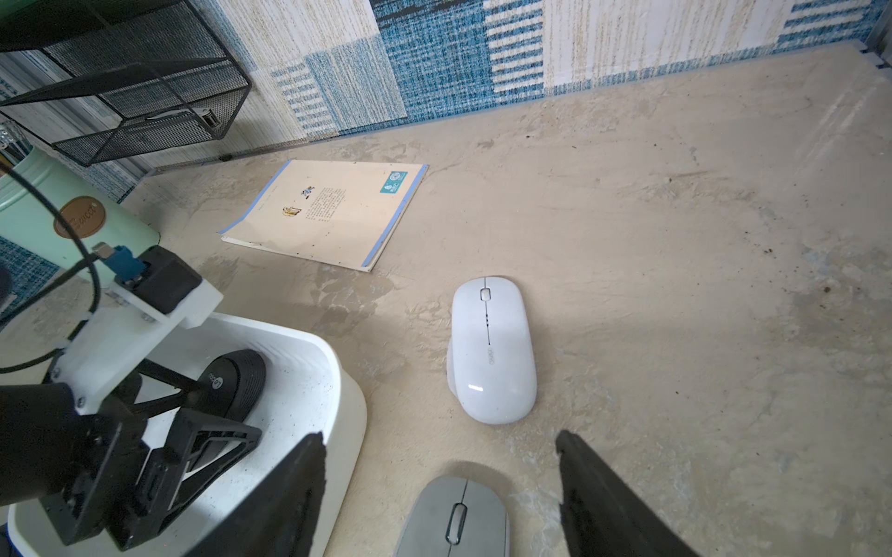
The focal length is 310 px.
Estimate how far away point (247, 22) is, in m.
0.453
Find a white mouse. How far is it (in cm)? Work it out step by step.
Pixel: (490, 366)
Endpoints: (480, 278), (497, 424)
Size in pixels = √((497 - 480)² + (424 - 278)²) = 147 px
Physical size ≈ 11.0 cm
Depth = focal length · physical size / size in pixels = 310 · 11.0 / 147 = 23.2 cm
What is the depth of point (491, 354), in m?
0.223
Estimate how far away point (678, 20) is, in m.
0.369
